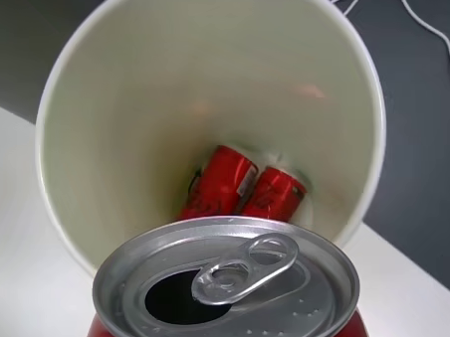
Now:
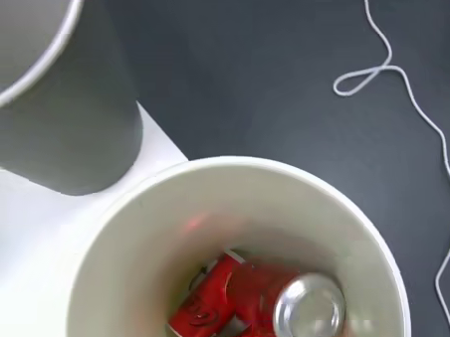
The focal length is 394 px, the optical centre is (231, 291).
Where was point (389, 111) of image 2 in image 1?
[385, 27]
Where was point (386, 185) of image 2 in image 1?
[393, 104]
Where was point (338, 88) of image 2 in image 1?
hidden
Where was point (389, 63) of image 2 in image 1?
out of view
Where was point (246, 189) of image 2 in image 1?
[203, 16]
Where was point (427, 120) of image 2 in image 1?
[427, 26]
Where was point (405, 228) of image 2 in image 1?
[421, 144]
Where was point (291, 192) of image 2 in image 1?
out of view
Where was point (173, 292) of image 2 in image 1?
[173, 192]
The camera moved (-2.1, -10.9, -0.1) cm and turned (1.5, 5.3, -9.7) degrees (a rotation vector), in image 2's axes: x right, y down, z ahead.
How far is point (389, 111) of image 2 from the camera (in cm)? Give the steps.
Match in image 1: (385, 27)
Lens distortion: too large to triangulate
Depth by eye ≈ 116.4 cm
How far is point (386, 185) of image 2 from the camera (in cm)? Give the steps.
Match in image 1: (393, 104)
Lens distortion: small
Without the rotation = (393, 104) rotated by (-1.5, -5.3, 9.7) degrees = (377, 148)
Shift in y = 148 − 185 = -37 px
Pixels from centre = 148 − 291 = -143 px
Depth = (focal length × move down − pixels from centre × move ahead) ÷ shift = (394 × (-10.9) − (-143) × (-0.1)) ÷ (-37) = (-4294.6 − 14.3) ÷ (-37) = -4308.9 ÷ (-37) = 116.5 cm
